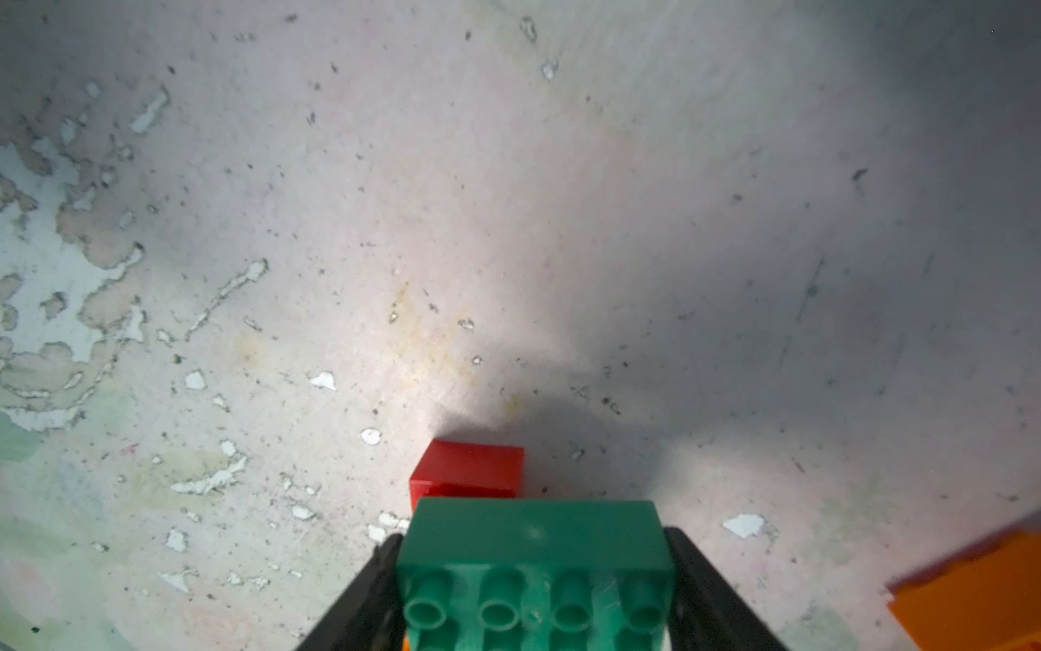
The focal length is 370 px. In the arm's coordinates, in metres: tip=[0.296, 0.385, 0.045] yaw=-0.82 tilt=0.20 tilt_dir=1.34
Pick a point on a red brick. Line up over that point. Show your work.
Red brick: at (467, 471)
Going straight down, the gripper lands at: (527, 543)
Error right in the picture: about -0.020 m
Error up in the picture: about 0.006 m
Picture right, in the arm's axes = (cos(yaw), sin(yaw)) = (cos(-0.82), sin(-0.82)) = (0.682, -0.731)
Picture up, in the arm's axes = (-sin(yaw), cos(yaw)) = (0.731, 0.682)
Move = error right * picture right + error up * picture up = -0.020 * (0.682, -0.731) + 0.006 * (0.731, 0.682) = (-0.009, 0.019) m
Target = tip + move = (0.296, 0.385) + (-0.009, 0.019) = (0.287, 0.404) m
Length of the move = sqrt((-0.009)^2 + 0.019^2) = 0.021 m
Lined up before moving (within 0.02 m)? 0.021 >= 0.02, so no
